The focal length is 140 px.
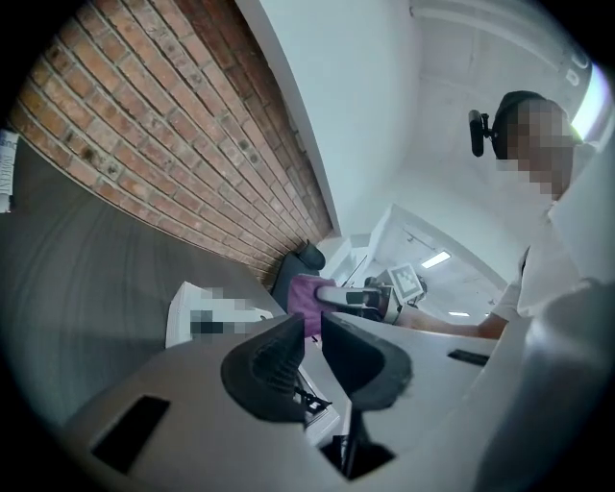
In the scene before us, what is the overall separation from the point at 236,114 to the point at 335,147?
0.469 m

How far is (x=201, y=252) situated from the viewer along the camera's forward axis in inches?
21.18

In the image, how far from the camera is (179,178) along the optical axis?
36.6 cm

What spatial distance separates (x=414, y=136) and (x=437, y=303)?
5.387 meters

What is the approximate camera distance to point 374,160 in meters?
1.030

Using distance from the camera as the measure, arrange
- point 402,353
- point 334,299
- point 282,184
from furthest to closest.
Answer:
point 282,184 > point 334,299 > point 402,353

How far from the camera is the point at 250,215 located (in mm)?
688

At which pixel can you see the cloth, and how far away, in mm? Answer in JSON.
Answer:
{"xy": [305, 299], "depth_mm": 223}

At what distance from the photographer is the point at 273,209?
778mm

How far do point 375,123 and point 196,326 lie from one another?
123.9 centimetres

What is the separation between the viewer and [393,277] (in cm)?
22.5

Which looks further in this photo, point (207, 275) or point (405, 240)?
point (405, 240)

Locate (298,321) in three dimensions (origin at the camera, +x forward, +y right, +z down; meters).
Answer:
(0.097, -0.008, 0.057)

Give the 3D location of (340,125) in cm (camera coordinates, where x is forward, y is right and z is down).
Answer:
(57.1, 14.8, -55.6)

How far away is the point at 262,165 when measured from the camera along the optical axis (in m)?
0.583

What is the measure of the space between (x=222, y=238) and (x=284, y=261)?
442mm

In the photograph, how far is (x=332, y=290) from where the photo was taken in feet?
0.749

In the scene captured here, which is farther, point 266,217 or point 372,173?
point 372,173
